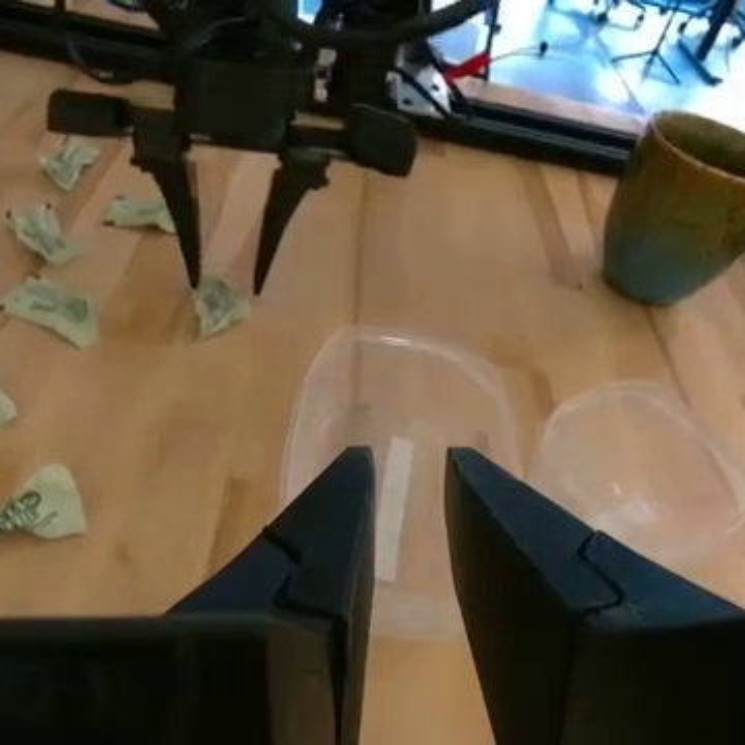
**Question:** Q: how far are the fingertips from the narrow slit at (396,510), in centimetres? No need to be exact.
**Answer:** 21 centimeters

